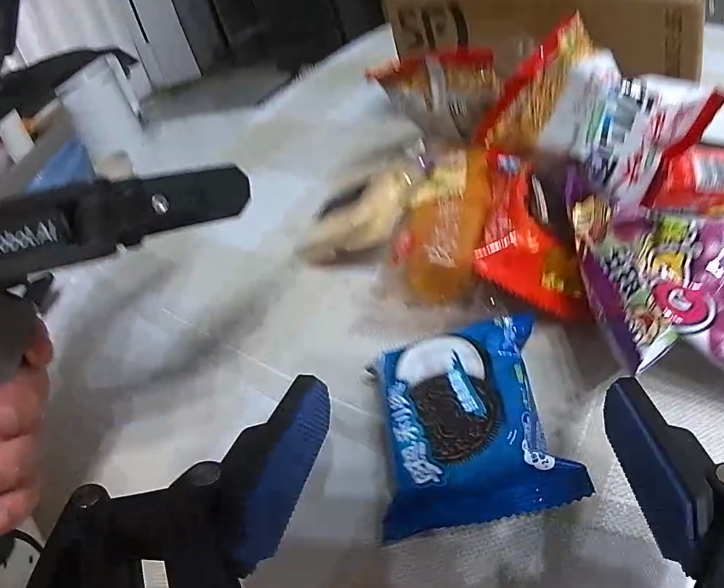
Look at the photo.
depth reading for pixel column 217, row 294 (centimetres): 26.7
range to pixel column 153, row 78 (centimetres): 283.1
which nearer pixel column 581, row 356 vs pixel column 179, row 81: pixel column 581, row 356
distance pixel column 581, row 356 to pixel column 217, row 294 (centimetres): 20.6
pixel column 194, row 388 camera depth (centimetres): 22.4
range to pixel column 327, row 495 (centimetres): 15.9
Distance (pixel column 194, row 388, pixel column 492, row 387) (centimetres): 15.7
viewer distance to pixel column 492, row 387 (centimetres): 14.0
